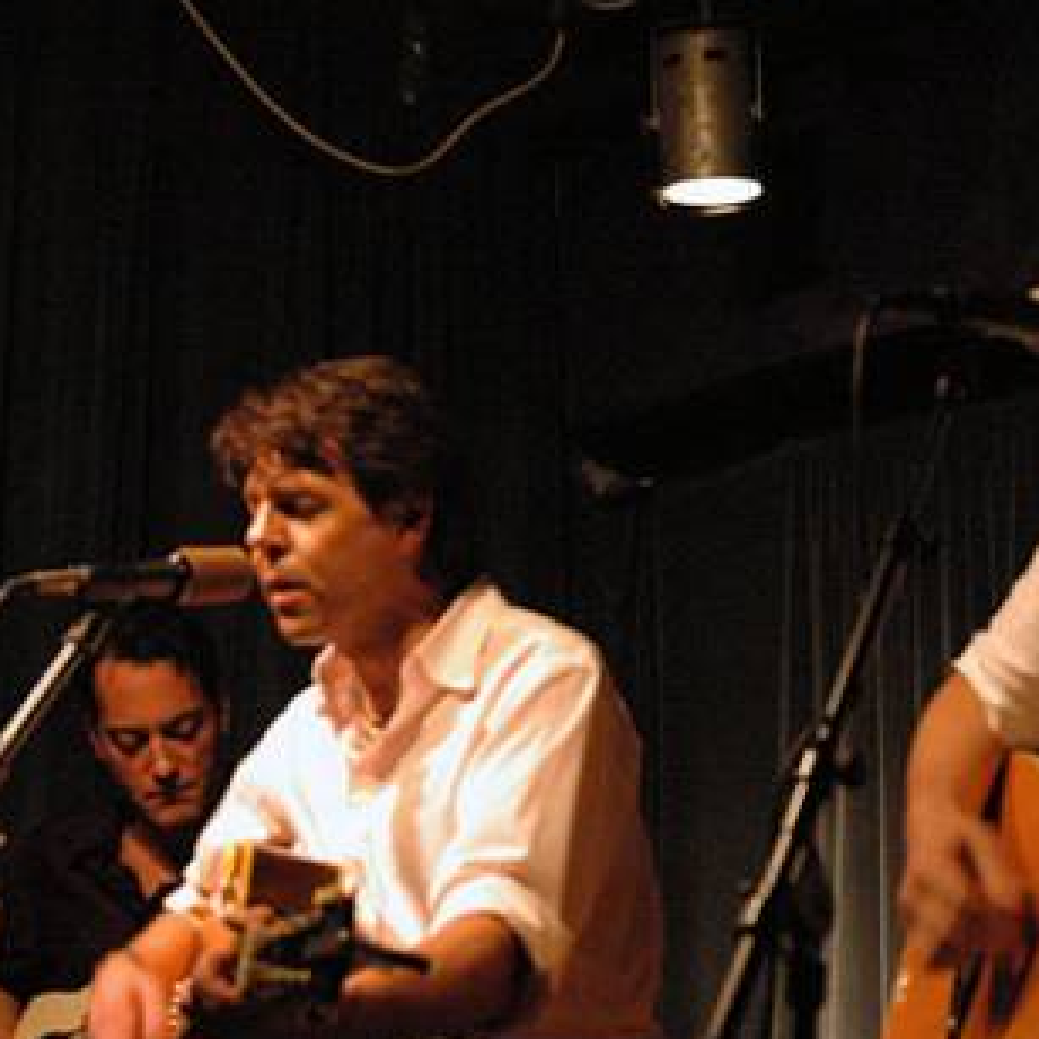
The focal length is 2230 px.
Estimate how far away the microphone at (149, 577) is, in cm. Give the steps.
Edges: (9, 580), (256, 580)
Real size across the line of sight: about 37.5 cm
Size in the image = 256 - 9 = 247 px
Distance = focal length * real size / size in the image = 2230 * 37.5 / 247 = 338.6 cm
